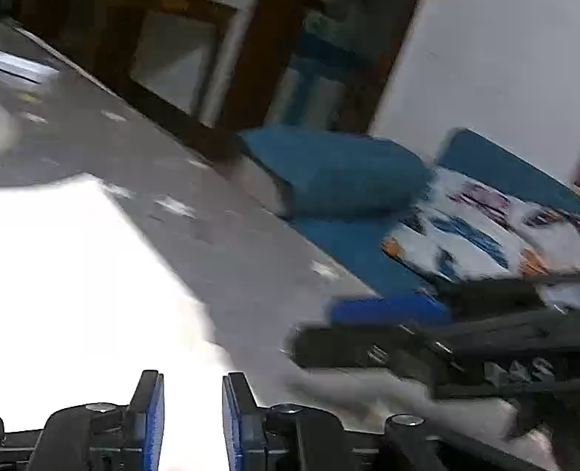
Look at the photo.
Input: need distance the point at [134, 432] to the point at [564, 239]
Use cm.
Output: ~158 centimeters
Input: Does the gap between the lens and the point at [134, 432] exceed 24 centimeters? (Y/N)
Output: N
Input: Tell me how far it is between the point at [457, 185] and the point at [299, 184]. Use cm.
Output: ~61 centimeters
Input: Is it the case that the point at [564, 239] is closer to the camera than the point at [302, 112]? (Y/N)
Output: Y
